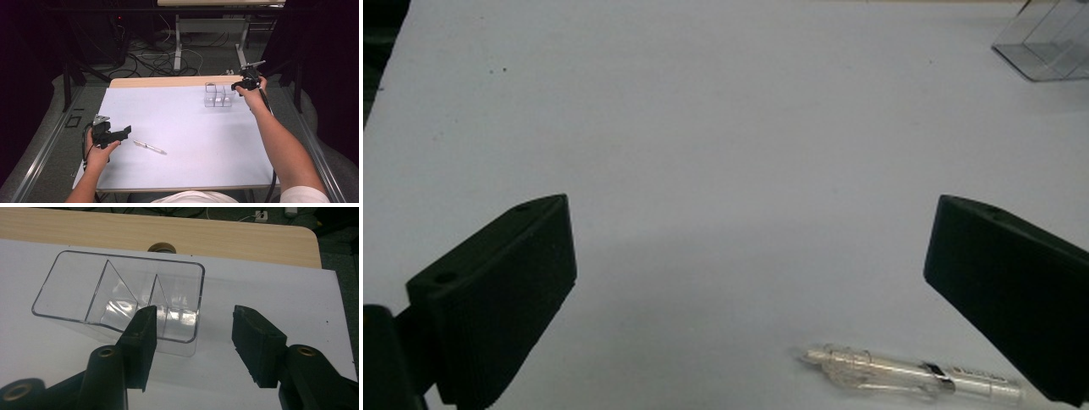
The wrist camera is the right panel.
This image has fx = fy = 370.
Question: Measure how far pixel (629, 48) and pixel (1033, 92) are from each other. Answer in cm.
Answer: 35.7

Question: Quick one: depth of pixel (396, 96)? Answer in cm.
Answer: 21.4

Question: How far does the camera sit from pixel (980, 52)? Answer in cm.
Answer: 36.5

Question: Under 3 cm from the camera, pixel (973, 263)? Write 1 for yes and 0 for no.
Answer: 0

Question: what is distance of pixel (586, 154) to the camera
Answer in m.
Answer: 0.213

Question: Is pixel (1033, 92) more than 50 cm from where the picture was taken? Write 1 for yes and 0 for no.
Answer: 0

